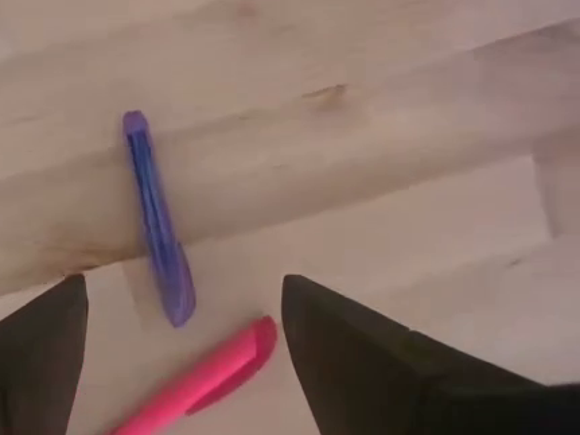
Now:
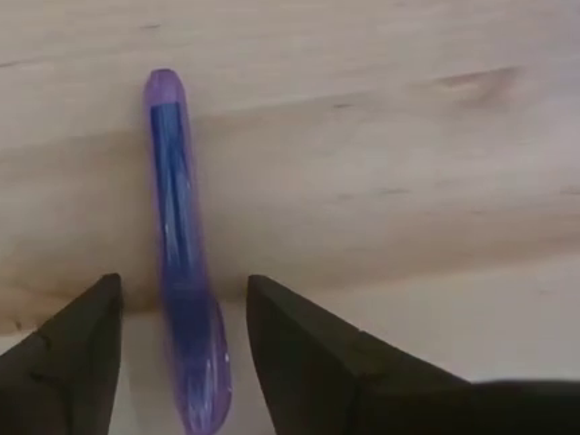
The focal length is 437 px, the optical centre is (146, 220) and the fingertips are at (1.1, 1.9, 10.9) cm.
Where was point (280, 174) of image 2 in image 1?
[212, 163]
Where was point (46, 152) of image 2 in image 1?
[68, 167]
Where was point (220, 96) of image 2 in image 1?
[171, 119]
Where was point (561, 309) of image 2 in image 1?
[388, 228]
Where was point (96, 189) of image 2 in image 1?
[101, 185]
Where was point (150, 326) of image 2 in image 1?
[143, 264]
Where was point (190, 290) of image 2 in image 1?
[163, 243]
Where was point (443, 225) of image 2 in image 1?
[311, 185]
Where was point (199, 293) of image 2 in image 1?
[169, 239]
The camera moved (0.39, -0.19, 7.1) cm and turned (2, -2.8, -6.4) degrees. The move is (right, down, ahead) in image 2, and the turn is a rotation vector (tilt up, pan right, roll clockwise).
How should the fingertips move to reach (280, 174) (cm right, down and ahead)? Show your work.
Match in image 1: (212, 163)
Lens distortion: small
Without the rotation = (212, 163) rotated by (-2, 2.8, 6.4) degrees = (239, 187)
Disparity in x = 239 - 280 = -41 px
Pixels from centre = 239 - 146 = 93 px
Depth = (focal length · move right - pixels from centre · move ahead) / disparity = (437 · 0.39 - 93 · 7.1) / (-41) = (170.43 - 660.3) / (-41) = -489.87 / (-41) = 11.9 cm
Right of the camera = (x - centre x) · depth / focal length = (280 - 146) · 11.9 / 437 = 3.6 cm
Down from the camera = (y - centre y) · depth / focal length = (174 - 220) · 11.9 / 437 = -1.3 cm
Offset = (right, down, depth) - fingertips = (3.6, -1.3, 11.9) - (1.1, 1.9, 10.9) = (2.5, -3.2, 1.0) cm
Is that point where the fingertips would close? no
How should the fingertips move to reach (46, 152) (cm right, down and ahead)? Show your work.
Match in image 1: (68, 167)
Lens distortion: small
Without the rotation = (68, 167) rotated by (-2, 2.8, 6.4) degrees = (96, 176)
Disparity in x = 96 - 46 = 50 px
Pixels from centre = 96 - 146 = -50 px
Depth = (focal length · move right - pixels from centre · move ahead) / disparity = (437 · 0.39 - (-50) · 7.1) / 50 = (170.43 - (-355)) / 50 = 525.43 / 50 = 10.5 cm
Right of the camera = (x - centre x) · depth / focal length = (46 - 146) · 10.5 / 437 = -2.4 cm
Down from the camera = (y - centre y) · depth / focal length = (152 - 220) · 10.5 / 437 = -1.6 cm
Offset = (right, down, depth) - fingertips = (-2.4, -1.6, 10.5) - (1.1, 1.9, 10.9) = (-3.5, -3.5, -0.4) cm
Is that point where the fingertips would close? no
